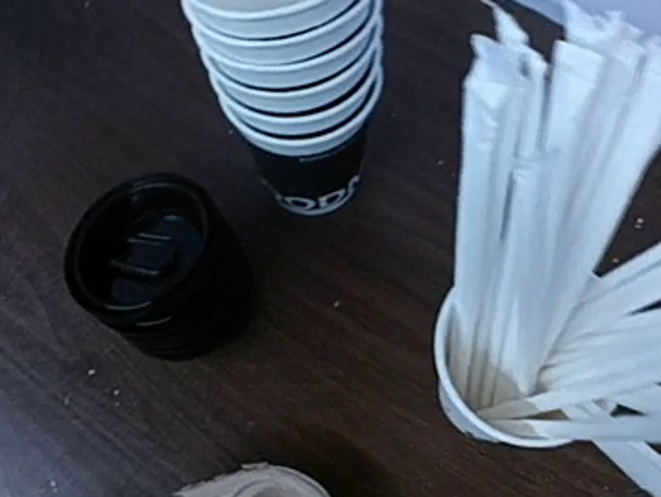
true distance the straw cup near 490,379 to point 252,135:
0.167 m
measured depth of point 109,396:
0.369 m
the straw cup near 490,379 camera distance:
0.275 m
